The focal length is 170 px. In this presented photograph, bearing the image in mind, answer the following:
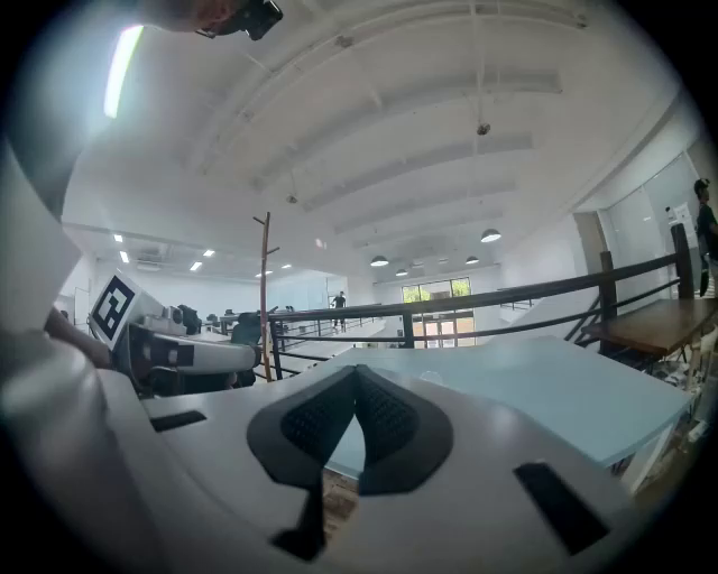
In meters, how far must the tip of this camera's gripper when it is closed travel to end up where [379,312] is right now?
1.06

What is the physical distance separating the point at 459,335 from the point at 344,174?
3569mm

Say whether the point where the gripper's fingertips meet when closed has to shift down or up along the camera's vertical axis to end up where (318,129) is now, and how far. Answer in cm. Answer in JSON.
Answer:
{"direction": "up", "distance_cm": 250.1}

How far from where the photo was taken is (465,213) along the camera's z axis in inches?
172.82

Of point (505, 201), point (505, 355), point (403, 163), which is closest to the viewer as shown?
point (505, 355)

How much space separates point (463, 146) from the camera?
2447 millimetres

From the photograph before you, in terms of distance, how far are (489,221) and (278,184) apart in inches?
234.08

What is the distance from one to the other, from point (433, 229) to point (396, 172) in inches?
98.12

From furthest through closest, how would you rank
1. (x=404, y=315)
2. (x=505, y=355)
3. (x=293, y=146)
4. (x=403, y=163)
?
(x=403, y=163)
(x=293, y=146)
(x=404, y=315)
(x=505, y=355)

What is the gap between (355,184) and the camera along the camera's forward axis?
3464 mm

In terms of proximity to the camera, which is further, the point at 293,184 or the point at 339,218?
the point at 339,218

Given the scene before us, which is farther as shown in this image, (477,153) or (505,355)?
(477,153)

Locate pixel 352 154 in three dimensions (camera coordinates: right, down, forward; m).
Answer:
(-0.128, -2.438, 2.718)

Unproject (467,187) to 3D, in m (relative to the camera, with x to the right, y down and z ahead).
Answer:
(2.669, -2.398, 3.463)

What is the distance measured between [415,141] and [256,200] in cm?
345.3

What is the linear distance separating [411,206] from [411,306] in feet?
13.31

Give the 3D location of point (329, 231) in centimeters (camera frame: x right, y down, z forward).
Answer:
(-95.4, -165.7, 514.5)

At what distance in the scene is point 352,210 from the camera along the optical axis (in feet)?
14.30

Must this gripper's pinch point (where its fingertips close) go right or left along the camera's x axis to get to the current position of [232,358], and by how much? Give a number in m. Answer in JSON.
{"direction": "left", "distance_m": 0.111}

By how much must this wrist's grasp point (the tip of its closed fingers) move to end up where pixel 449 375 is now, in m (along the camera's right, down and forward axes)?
(0.342, 0.288, 0.441)

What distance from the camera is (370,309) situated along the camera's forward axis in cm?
117.8

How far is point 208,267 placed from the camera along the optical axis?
429.1cm

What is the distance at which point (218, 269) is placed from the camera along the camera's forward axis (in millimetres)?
4479

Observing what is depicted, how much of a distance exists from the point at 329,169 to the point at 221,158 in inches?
80.26

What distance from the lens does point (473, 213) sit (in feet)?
14.23

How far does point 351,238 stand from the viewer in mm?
5511

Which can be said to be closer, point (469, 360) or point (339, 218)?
point (469, 360)
